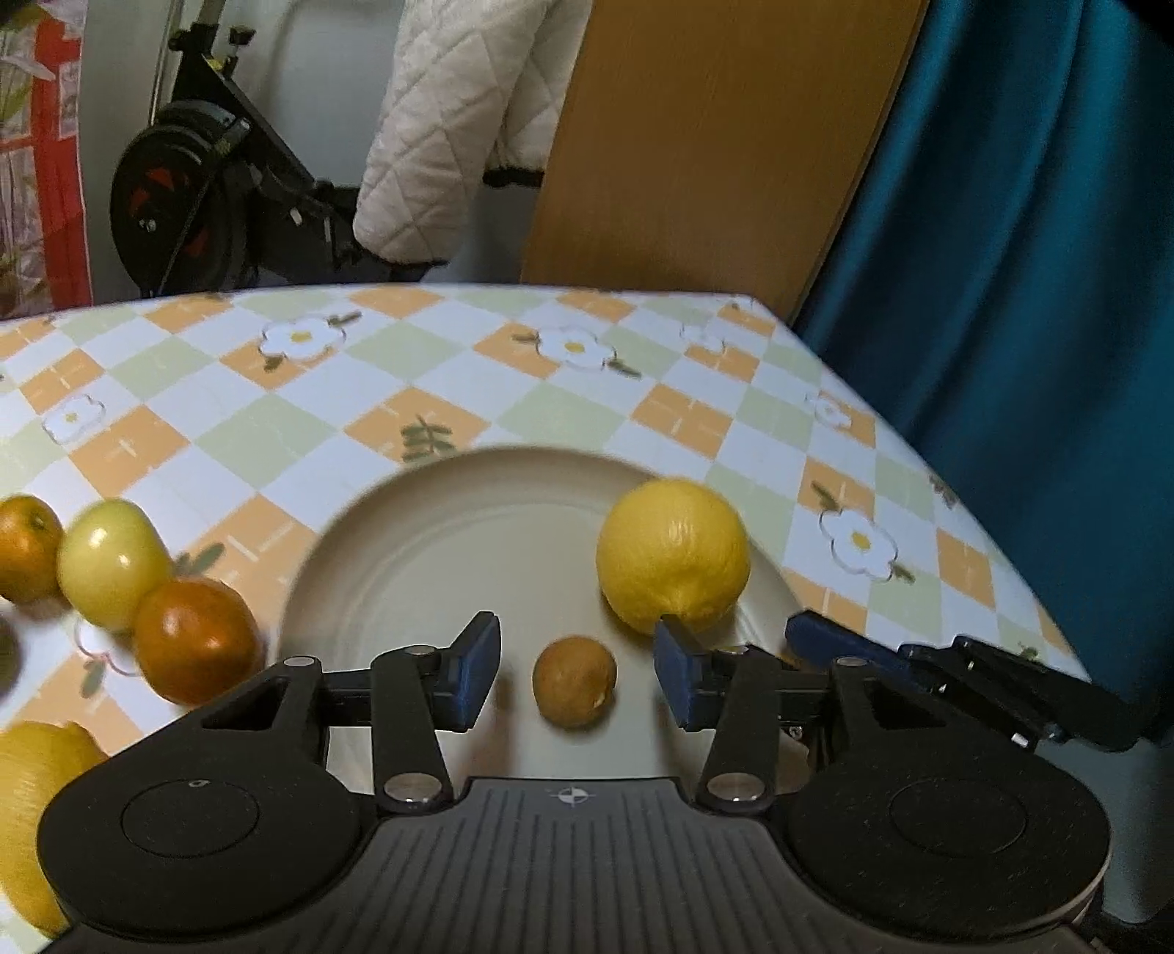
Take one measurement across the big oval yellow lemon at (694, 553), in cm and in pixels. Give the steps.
Physical span: about 5.5 cm
Opposite edges: (596, 561), (749, 549)
Span in the image = sqrt((749 - 596)^2 + (561 - 549)^2) = 153 px
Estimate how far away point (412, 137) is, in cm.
57.0
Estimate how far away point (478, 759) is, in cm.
16.0
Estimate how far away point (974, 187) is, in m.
0.376
